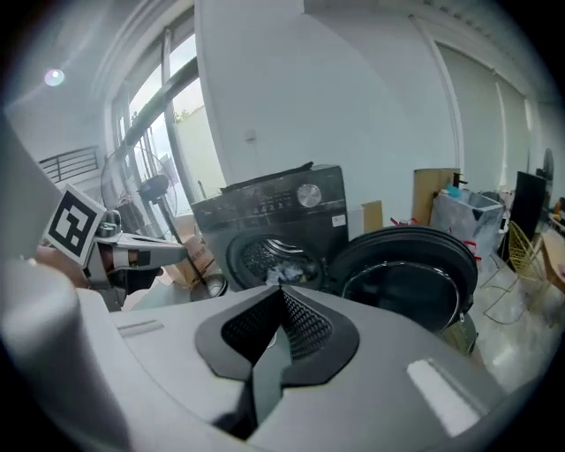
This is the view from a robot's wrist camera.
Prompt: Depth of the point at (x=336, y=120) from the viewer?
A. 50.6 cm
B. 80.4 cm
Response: B.

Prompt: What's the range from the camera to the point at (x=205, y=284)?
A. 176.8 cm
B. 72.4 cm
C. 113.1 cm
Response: C.

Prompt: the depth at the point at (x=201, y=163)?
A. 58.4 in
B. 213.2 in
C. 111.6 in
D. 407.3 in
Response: A.

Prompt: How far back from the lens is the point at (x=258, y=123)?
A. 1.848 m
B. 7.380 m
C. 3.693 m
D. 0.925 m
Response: D.

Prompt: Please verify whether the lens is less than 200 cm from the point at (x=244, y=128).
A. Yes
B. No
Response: A.

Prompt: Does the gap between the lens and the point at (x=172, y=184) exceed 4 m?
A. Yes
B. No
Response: B.

